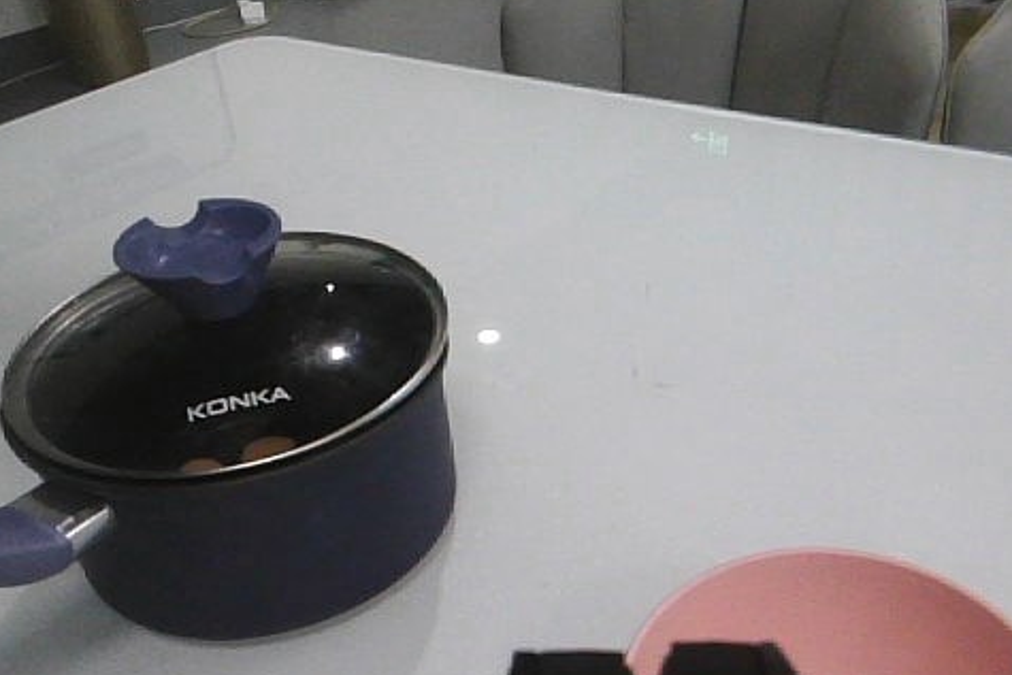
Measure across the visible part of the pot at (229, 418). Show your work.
Real size: about 17.0 cm
Opposite edges: (174, 633), (263, 208)
Apparent size = sqrt((263 - 174)^2 + (633 - 208)^2) = 434 px
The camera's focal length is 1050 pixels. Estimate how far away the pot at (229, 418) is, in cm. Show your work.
Depth = focal length * real size / apparent size = 1050 * 17.0 / 434 = 41.1 cm
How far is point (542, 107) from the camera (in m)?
0.907
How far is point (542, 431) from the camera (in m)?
0.531
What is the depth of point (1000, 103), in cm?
96.9
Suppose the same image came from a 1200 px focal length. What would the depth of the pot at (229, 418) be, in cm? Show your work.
Depth = focal length * real size / apparent size = 1200 * 17.0 / 434 = 47.0 cm
